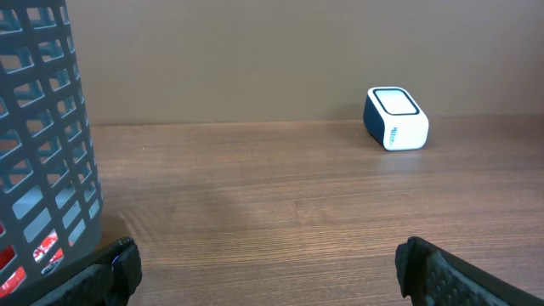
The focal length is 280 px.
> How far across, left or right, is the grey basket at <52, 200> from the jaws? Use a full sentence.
In the left-right direction, the grey basket at <52, 200> is displaced from the claw by 17.8 centimetres to the left.
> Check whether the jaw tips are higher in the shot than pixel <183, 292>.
Yes.
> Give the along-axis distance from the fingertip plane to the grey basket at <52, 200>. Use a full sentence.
The axial distance from the jaws to the grey basket at <52, 200> is 11.1 centimetres.
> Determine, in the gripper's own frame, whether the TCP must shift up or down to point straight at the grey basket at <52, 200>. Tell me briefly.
Move the gripper down.
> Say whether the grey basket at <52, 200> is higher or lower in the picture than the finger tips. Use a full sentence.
The grey basket at <52, 200> is higher in the picture.
